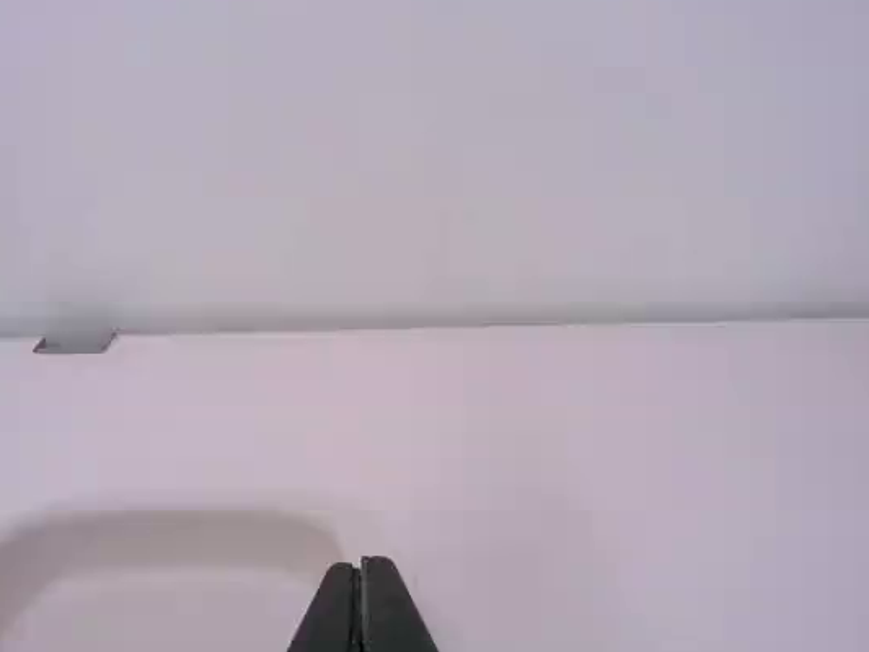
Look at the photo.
The white dish at (83, 631): still ahead of the fingertips after they advance 32 cm in the direction they face? Format: JSON
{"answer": false}
Is the white dish at (83, 631) to the gripper's left or to its right? Format: JSON
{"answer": "left"}
What vertical correction in the tool frame aligns the tool tip with the white dish at (83, 631)? Give it in centimetres. Round it. Format: JSON Count up as positive.
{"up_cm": -18}
